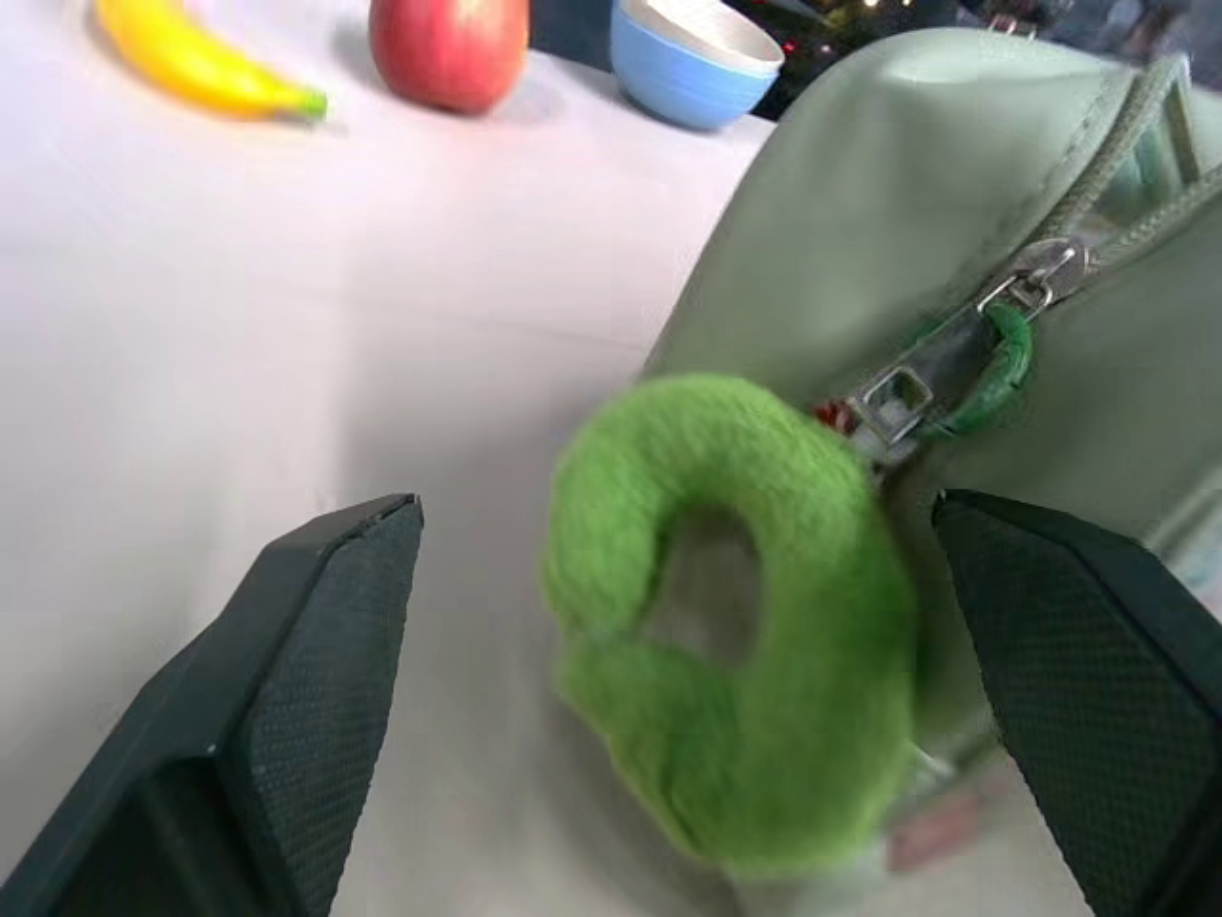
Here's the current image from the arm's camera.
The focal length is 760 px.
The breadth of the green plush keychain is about 1.9 inches.
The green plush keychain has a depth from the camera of 3.8 inches.
